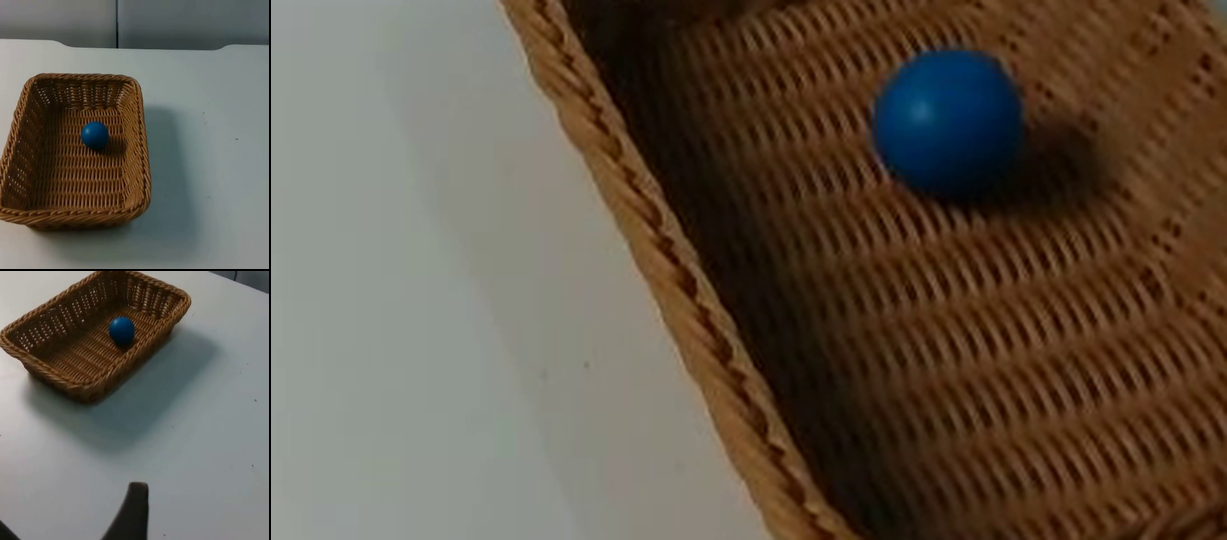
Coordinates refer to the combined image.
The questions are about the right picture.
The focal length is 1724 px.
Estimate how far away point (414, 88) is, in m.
0.589
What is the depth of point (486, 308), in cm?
52.5
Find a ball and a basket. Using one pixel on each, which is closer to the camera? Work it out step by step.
Ball: at (946, 120), depth ~ 51.5 cm
Basket: at (675, 232), depth ~ 45.6 cm
Comparison: 45.6 < 51.5
Closer: basket
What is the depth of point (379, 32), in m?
0.608
